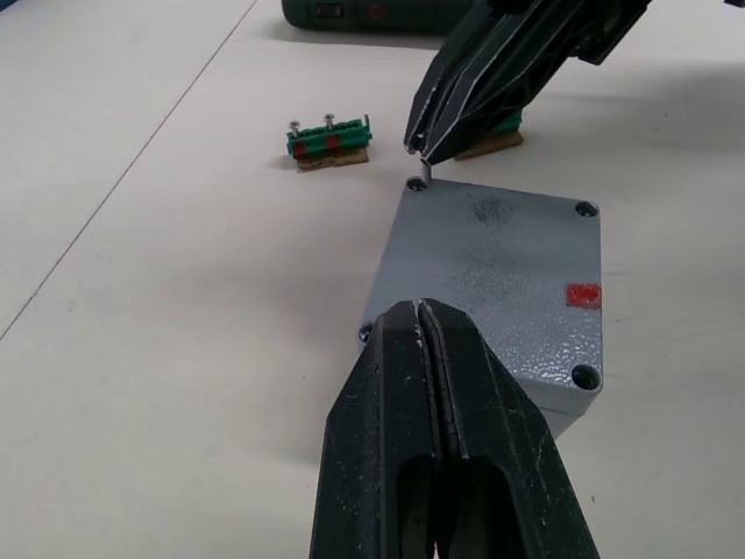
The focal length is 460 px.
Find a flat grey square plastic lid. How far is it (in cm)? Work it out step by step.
Location: (501, 274)
Endpoints: (382, 256), (601, 328)
Span in pixels = √((601 − 382)² + (328 − 256)²) = 231 px
True span ≈ 6.6 cm
Distance = focal length × true span / span in pixels = 460 × 6.6 / 231 = 13.1 cm
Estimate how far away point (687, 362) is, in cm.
17.3
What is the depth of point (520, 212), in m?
0.15
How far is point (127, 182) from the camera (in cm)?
26.2
